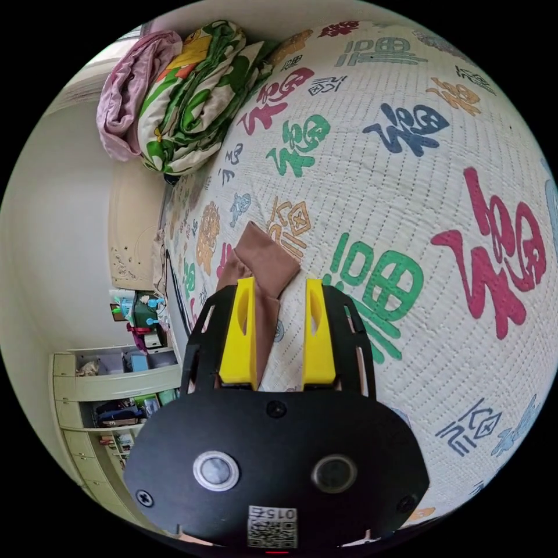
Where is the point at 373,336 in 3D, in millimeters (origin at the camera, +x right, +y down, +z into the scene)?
(107, 58, 164)

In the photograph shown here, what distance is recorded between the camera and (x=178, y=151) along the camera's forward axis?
1.308ft

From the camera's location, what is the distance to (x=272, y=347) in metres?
0.30

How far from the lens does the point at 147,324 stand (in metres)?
2.17

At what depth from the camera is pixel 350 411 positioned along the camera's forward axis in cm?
4.3

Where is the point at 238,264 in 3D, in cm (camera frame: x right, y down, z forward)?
(-9.1, -4.5, 35.4)

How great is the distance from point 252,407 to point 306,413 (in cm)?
1.8

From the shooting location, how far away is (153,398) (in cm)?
227.8

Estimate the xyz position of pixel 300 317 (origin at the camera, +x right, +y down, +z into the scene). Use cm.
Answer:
(3.1, 4.9, 24.6)

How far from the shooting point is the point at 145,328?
7.135 feet

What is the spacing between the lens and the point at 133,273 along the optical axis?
1878 mm

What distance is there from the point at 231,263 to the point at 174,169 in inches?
17.38

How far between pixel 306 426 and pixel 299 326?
21.0cm

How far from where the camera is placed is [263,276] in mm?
294

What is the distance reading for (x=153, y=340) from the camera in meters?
2.32
